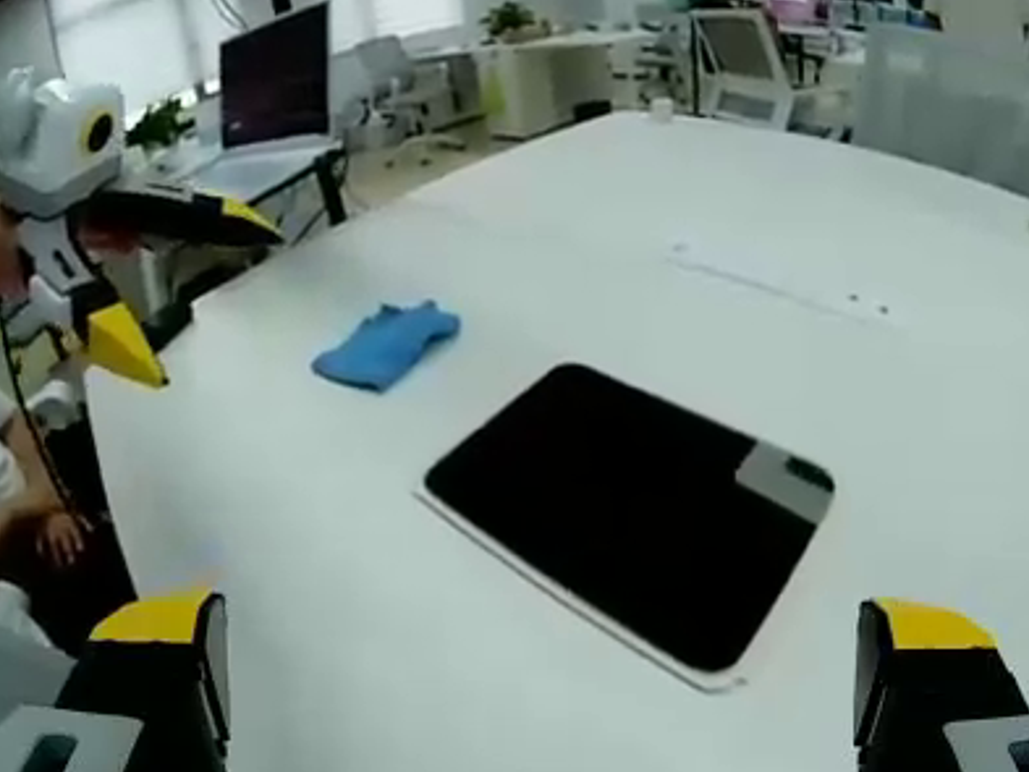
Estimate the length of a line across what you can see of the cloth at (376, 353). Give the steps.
True size ≈ 11.4 cm
Edge pixels: (339, 383), (436, 306)
Size in the image = √((436 − 339)² + (383 − 306)²) = 124 px
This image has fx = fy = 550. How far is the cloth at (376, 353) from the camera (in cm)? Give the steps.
Distance from the camera = focal length × true size / size in the image = 550 × 11.4 / 124 = 50.6 cm
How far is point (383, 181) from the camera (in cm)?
366.0
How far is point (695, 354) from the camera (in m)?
0.427
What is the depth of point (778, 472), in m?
0.311
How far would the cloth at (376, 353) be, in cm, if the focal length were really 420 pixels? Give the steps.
Distance from the camera = focal length × true size / size in the image = 420 × 11.4 / 124 = 38.6 cm
